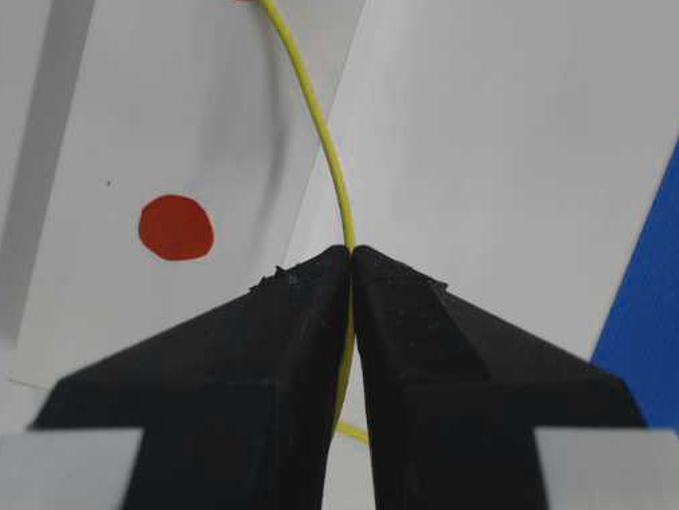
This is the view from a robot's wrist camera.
<question>From the camera's point of view, which is nearer: the point at (28, 375) or the point at (167, 341)?</question>
<answer>point at (167, 341)</answer>
<question>depth of the point at (432, 305)
Give it in meters.</question>
<answer>0.115</answer>
<question>So how far is the point at (563, 502) from the point at (167, 341)? Give it in meters.</question>
<answer>0.046</answer>
